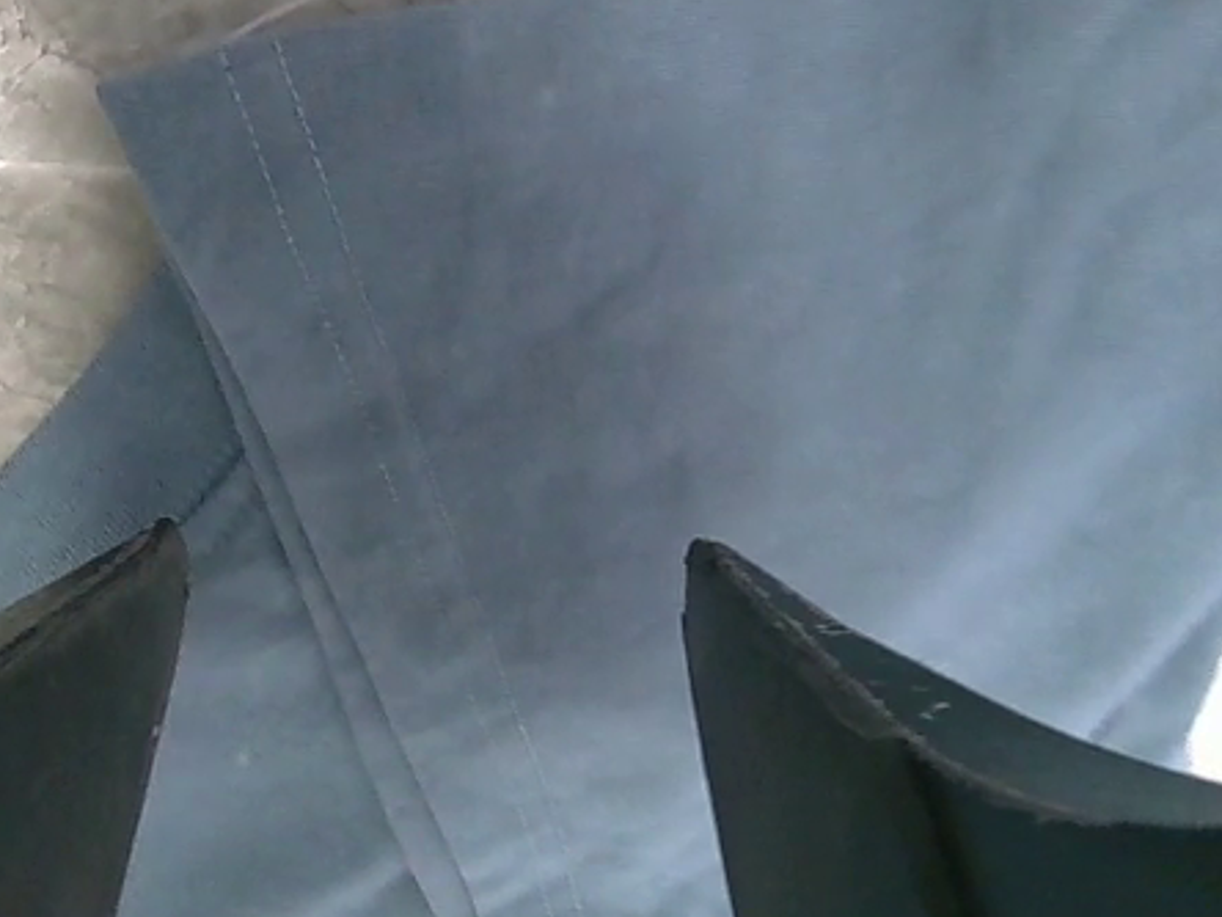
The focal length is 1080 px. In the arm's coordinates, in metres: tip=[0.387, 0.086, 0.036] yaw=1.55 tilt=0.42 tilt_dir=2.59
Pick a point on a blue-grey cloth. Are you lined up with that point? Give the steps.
Blue-grey cloth: at (898, 251)
Spot straight below the gripper: (407, 476)
Gap right in the image: about 0.076 m
Gap up in the image: about 0.033 m
Image right, in the arm's axes = (cos(yaw), sin(yaw)) = (cos(1.55), sin(1.55)) = (0.021, 1.000)
Image up, in the arm's axes = (-sin(yaw), cos(yaw)) = (-1.000, 0.021)
Move = gap right * image right + gap up * image up = 0.076 * (0.021, 1.000) + 0.033 * (-1.000, 0.021) = (-0.031, 0.077) m
Target = tip + move = (0.387, 0.086) + (-0.031, 0.077) = (0.356, 0.163) m
Distance to move = sqrt((-0.031)^2 + 0.077^2) = 0.083 m
Lined up (within 0.02 m)? 0.083 >= 0.02, so no
